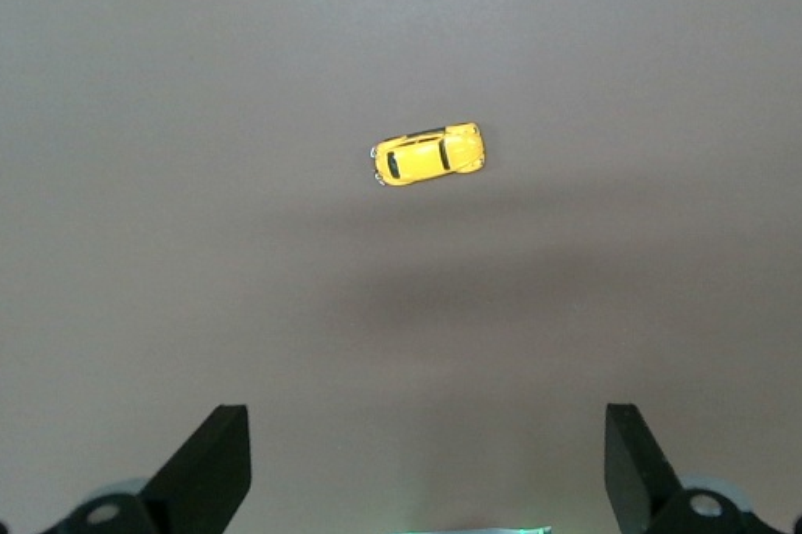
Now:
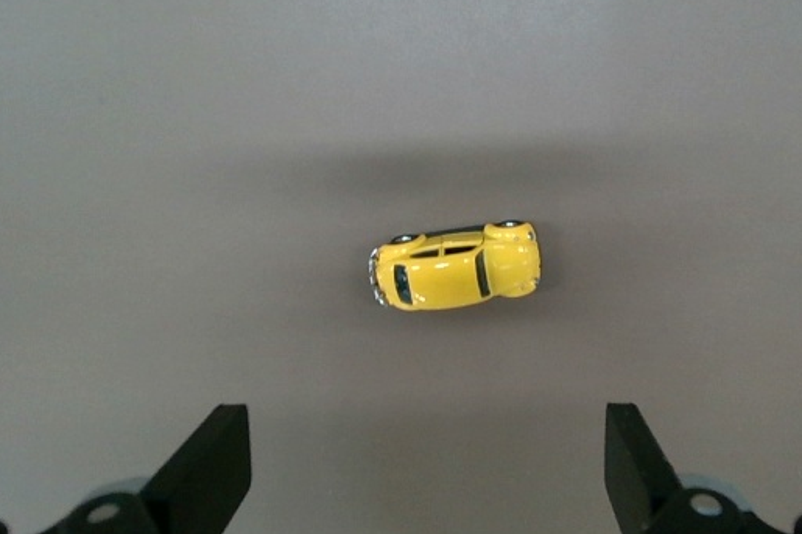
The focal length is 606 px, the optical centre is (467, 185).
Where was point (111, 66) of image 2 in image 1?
[196, 34]
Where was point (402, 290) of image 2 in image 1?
[393, 170]
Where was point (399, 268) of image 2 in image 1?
[390, 155]
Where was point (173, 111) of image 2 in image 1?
[237, 62]
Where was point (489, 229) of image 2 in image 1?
[448, 129]
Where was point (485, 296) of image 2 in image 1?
[447, 170]
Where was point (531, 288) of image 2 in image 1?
[478, 166]
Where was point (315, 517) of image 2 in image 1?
[342, 343]
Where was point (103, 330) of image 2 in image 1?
[194, 215]
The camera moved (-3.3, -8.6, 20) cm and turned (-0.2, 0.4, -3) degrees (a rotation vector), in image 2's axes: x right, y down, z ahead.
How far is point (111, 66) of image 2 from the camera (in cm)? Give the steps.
Match in image 1: (196, 34)
Lens distortion: small
Corrected for the turn = (196, 34) rotated by (0.2, -0.4, 3) degrees = (199, 17)
Disparity in x = 199 - 111 = 88 px
Pixels from centre = 199 - 467 = -268 px
Depth = (focal length · move right - pixels from centre · move ahead) / disparity = (606 · (-3.3) - (-268) · 20) / 88 = (-1999.8 - (-5360)) / 88 = 3360.2 / 88 = 38.2 cm
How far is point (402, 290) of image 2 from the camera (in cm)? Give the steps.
Match in image 1: (393, 170)
Lens distortion: small
Corrected for the turn = (393, 170) rotated by (0.2, -0.4, 3) degrees = (390, 164)
Disparity in y = 164 - 290 = -126 px
Pixels from centre = 164 - 185 = -21 px
Depth = (focal length · move down - pixels from centre · move ahead) / disparity = (606 · (-8.6) - (-21) · 20) / (-126) = (-5211.6 - (-420)) / (-126) = -4791.6 / (-126) = 38.0 cm
